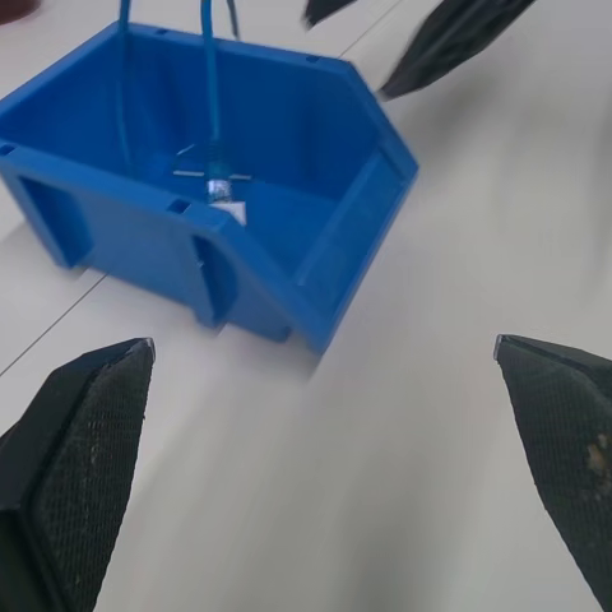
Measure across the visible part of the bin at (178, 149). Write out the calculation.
Physical span ≈ 18.6 cm
Edges: (35, 75), (375, 252)
Apparent span = sqrt((375 - 35)^2 + (252 - 75)^2) = 383 px
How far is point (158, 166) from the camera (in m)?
0.318
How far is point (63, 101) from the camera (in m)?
0.252
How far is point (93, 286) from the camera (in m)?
0.267
